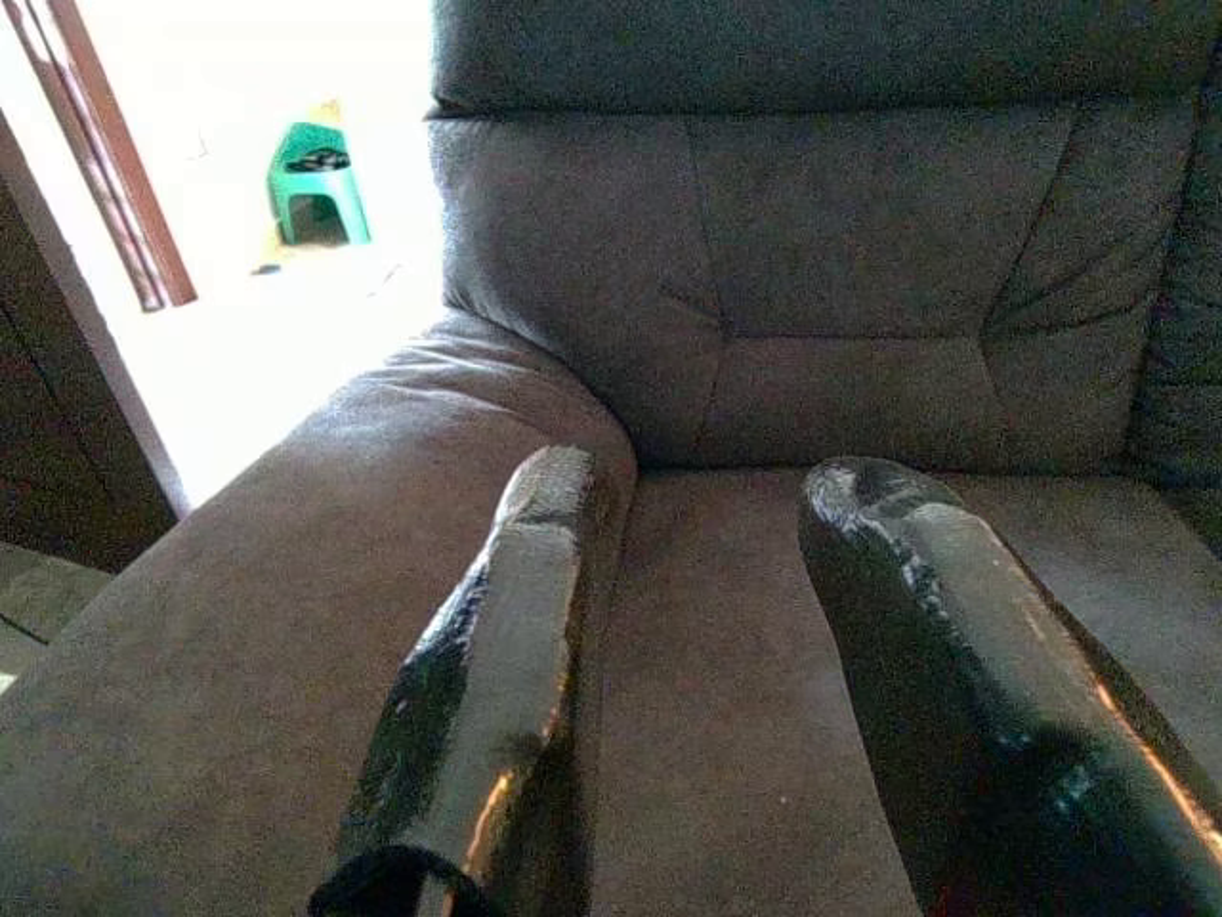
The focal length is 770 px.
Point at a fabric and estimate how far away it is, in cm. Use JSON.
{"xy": [510, 56], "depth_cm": 67.6}
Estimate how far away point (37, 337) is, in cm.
103.3
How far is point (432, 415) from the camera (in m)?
0.601
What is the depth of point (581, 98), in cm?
68.5
